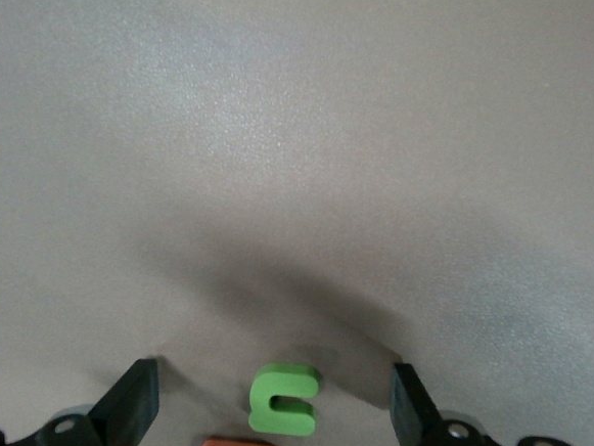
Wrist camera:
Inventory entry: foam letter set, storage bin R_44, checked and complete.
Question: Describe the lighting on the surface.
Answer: The lighting is dim and uneven, with soft shadows and a faint sheen on the surface.

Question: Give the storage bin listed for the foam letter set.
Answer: R_44

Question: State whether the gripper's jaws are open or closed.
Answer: open

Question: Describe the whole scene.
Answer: A mostly bare, greyish surface fills the view, with two black gripper fingers reaching in at the bottom left and bottom right. Between them is a chunky green letter-like shape, and part of an orange-red object shows at the bottom edge below it.

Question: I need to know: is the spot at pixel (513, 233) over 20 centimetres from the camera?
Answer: Nope

